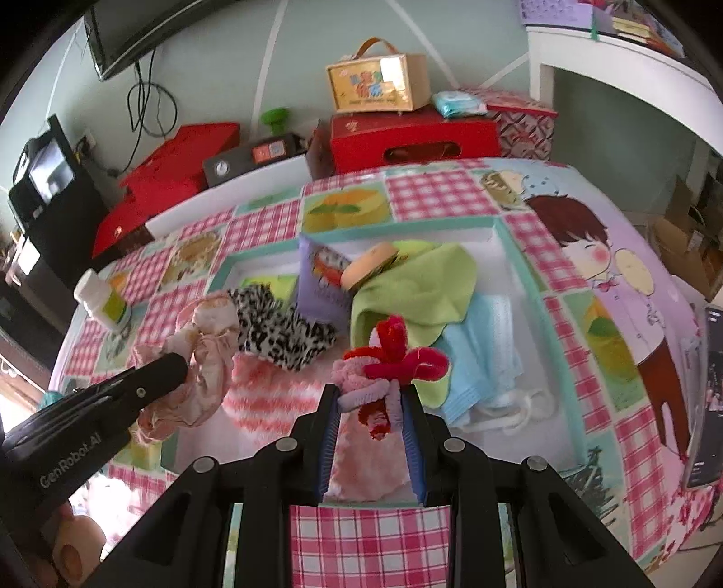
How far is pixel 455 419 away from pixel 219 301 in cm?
15.5

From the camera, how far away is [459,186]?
326 mm

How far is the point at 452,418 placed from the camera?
15.2 centimetres

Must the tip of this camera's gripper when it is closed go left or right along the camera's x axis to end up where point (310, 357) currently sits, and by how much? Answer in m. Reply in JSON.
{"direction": "left", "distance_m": 0.039}

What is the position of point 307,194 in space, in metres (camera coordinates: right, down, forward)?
(-0.088, -0.185, 0.378)

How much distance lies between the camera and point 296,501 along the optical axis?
0.210 feet

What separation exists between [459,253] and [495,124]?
43.6cm

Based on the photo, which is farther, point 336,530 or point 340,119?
point 340,119

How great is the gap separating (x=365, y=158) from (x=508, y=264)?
357 millimetres

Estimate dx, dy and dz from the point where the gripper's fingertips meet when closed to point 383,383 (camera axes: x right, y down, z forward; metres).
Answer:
(0.006, -0.010, -0.019)

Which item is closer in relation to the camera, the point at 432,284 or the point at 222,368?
the point at 222,368

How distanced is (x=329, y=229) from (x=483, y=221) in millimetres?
174

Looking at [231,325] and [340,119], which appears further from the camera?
[340,119]

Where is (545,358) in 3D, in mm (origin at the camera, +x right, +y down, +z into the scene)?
(130, 29, 171)

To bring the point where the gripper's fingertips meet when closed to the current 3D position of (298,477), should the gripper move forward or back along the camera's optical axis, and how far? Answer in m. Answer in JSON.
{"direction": "back", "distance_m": 0.060}

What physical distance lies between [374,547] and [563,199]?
421mm

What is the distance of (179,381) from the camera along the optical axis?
117 mm

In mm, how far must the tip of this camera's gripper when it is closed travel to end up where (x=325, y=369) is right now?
74

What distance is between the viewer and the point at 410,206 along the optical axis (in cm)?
31.6

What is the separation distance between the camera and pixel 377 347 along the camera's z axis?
0.124m

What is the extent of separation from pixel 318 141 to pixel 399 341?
21.47 inches

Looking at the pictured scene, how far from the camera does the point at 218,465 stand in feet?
0.217

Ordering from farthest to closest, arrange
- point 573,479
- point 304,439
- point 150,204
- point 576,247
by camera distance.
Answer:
point 150,204
point 576,247
point 573,479
point 304,439

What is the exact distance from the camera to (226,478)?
0.214 ft

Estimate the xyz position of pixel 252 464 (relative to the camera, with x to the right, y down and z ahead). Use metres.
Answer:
(-0.032, 0.041, 0.066)

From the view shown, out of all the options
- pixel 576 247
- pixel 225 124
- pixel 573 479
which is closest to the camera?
pixel 573 479

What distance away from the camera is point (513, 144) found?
1.570 ft
